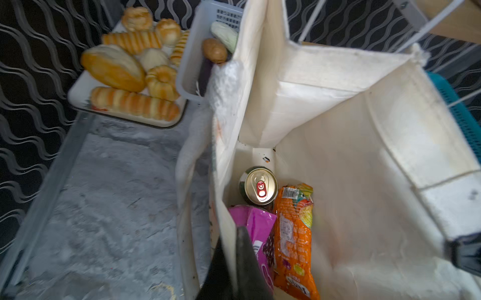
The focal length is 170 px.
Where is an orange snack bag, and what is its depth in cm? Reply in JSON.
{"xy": [293, 203], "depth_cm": 25.4}
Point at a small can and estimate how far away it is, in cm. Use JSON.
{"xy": [258, 182], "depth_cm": 26.1}
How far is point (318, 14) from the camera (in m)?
0.529
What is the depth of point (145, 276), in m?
0.302
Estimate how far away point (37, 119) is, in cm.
32.4
